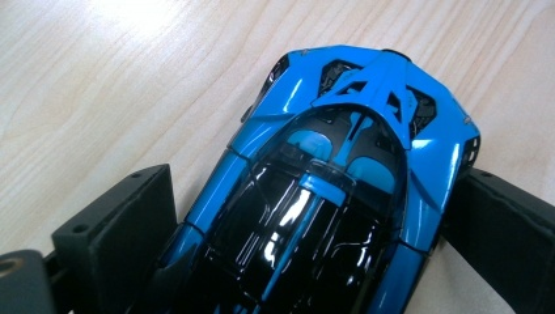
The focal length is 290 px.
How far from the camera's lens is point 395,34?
0.125m

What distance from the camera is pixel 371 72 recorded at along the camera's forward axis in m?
0.077

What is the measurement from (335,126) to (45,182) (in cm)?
11.6

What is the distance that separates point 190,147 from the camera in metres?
0.113

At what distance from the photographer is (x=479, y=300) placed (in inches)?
3.56

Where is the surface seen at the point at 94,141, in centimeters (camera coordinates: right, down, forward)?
(-7.6, -0.6, 11.7)

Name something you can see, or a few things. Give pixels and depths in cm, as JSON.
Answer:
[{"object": "car", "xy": [327, 196], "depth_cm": 7.0}]

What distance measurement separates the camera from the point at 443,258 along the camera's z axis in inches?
3.74

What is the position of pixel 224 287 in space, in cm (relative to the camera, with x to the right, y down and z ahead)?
(-1.3, 3.1, 6.8)

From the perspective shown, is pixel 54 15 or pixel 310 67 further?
pixel 54 15

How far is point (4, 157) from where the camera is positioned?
0.384 feet

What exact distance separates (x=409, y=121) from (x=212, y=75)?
0.276ft

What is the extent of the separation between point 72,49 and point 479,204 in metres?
0.172

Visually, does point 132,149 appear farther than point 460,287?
Yes

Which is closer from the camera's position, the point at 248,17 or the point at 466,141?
the point at 466,141

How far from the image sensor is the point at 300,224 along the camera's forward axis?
0.069 m

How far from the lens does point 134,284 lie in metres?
0.069

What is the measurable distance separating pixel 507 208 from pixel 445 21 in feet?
0.319
